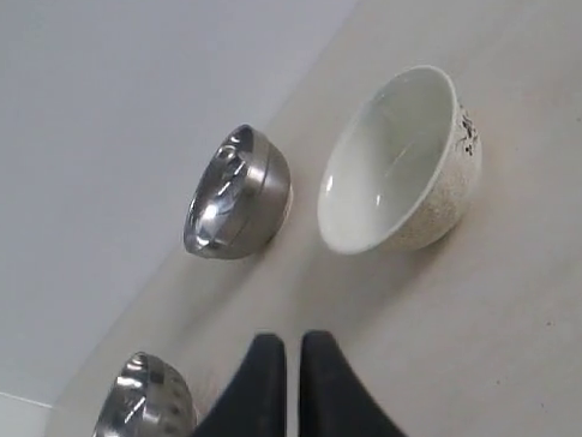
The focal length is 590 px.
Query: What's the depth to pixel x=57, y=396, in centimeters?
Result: roughly 110.1 centimeters
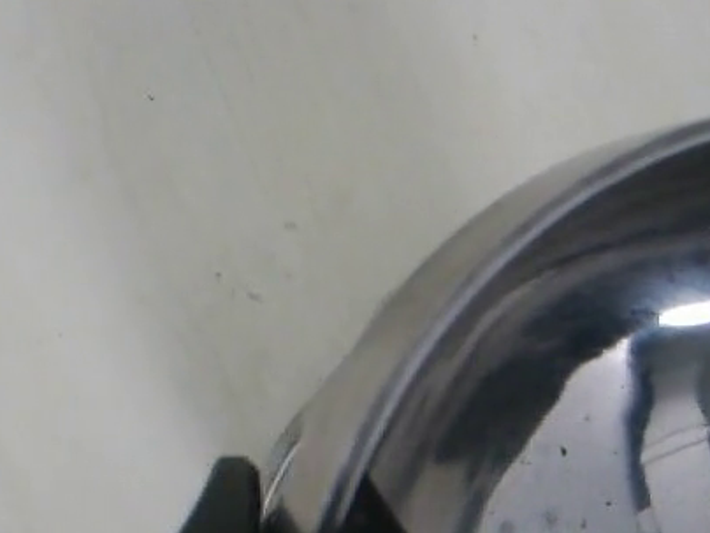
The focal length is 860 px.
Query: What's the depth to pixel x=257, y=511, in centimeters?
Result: roughly 9.8 centimeters
